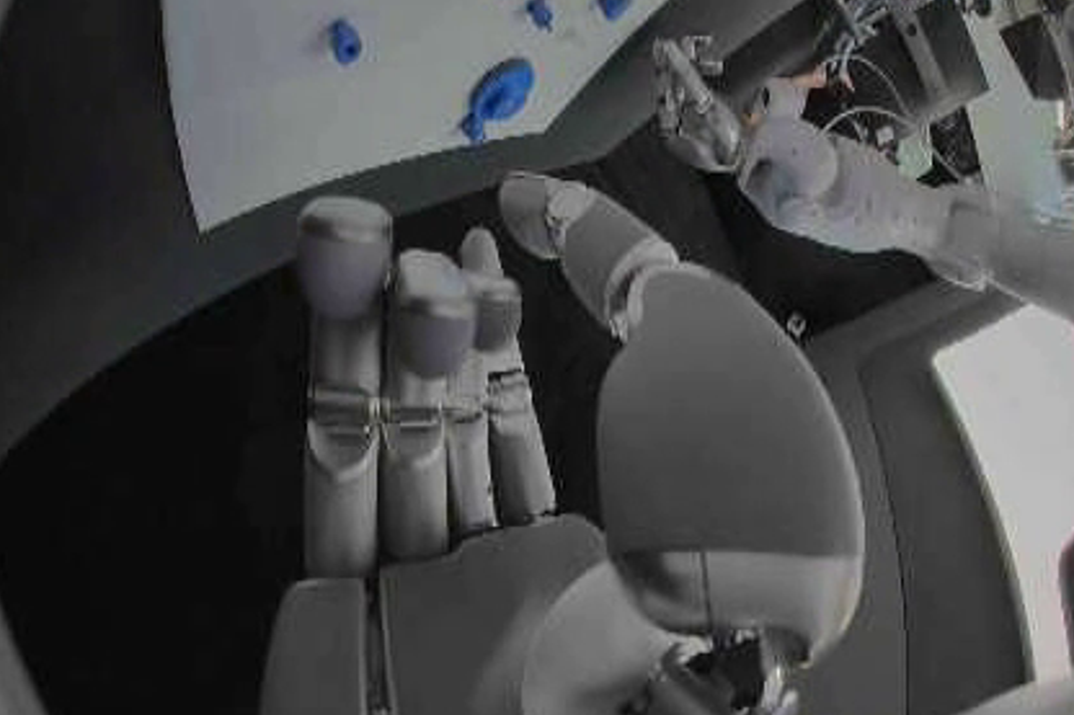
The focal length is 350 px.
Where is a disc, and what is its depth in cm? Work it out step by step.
Location: (494, 96)
Opposite edges: (463, 132), (530, 65)
Span in the image = sqrt((530 - 463)^2 + (132 - 65)^2) = 95 px
Real span: about 7.4 cm
Depth = focal length * real span / span in the image = 350 * 7.4 / 95 = 27.3 cm
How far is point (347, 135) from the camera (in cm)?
19.7
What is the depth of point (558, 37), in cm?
25.2
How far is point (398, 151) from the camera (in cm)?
25.8
